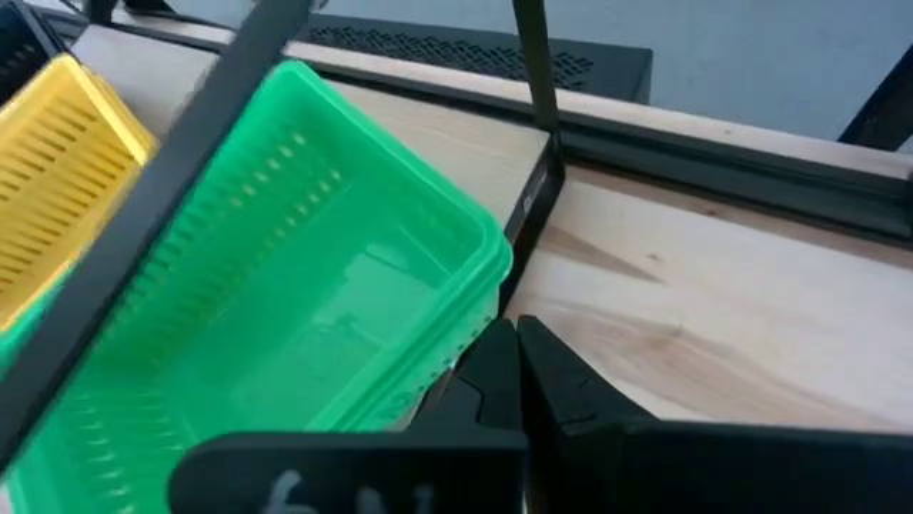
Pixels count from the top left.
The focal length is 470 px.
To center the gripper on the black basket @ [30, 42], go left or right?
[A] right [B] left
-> B
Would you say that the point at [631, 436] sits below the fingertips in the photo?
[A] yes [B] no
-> A
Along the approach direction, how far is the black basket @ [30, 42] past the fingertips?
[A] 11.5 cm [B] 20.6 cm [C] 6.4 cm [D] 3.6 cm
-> B
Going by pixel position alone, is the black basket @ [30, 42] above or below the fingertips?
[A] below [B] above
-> B
